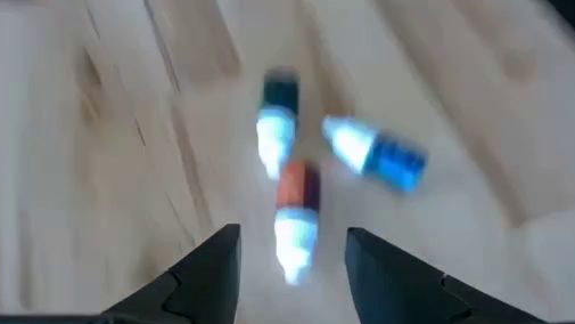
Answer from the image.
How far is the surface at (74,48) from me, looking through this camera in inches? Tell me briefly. Roughly 8.6 inches.
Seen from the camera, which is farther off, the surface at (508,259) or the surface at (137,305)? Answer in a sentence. The surface at (508,259) is deeper.
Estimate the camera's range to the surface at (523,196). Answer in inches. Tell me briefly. 7.0 inches, roughly.
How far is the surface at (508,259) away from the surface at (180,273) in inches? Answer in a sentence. I get 5.9 inches.
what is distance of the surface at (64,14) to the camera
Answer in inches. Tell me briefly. Roughly 9.1 inches from the viewpoint.
